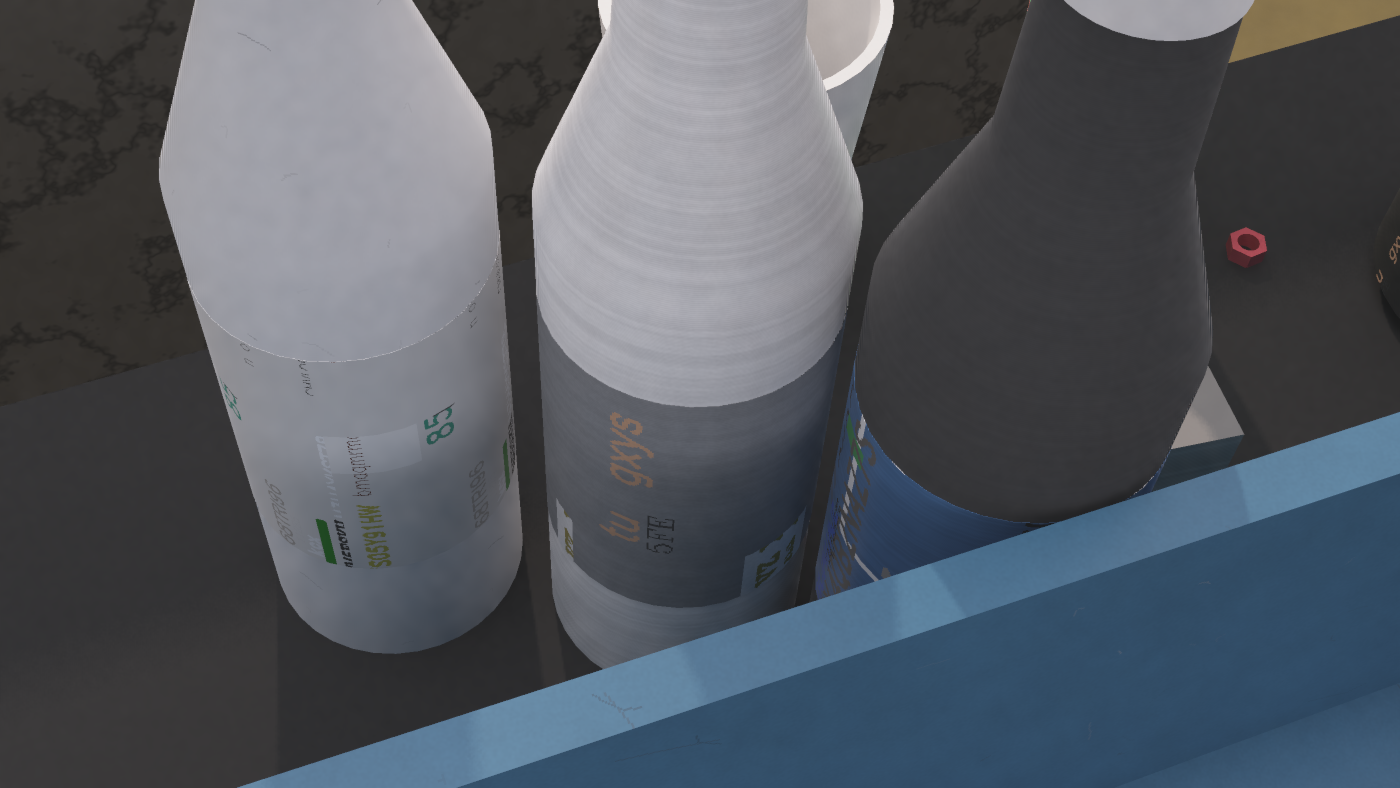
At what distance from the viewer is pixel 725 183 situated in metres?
0.284

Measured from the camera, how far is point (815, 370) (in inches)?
12.89

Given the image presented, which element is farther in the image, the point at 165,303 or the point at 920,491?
the point at 165,303

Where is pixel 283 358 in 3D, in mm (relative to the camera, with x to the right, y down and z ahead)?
(-76, -7, 322)

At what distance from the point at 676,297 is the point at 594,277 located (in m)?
0.015

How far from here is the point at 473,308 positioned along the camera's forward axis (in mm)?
333

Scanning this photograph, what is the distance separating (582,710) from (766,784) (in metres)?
0.054

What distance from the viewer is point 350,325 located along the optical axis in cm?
31.3

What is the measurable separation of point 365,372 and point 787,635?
0.096 metres

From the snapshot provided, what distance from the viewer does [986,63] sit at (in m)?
0.924

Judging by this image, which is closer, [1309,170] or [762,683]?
[762,683]

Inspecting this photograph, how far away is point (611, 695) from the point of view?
279mm

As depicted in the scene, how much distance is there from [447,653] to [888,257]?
0.168 m

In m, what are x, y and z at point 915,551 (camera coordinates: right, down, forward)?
(0.040, 0.029, 0.326)

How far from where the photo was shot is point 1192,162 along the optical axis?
0.861 feet

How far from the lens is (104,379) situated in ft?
1.499

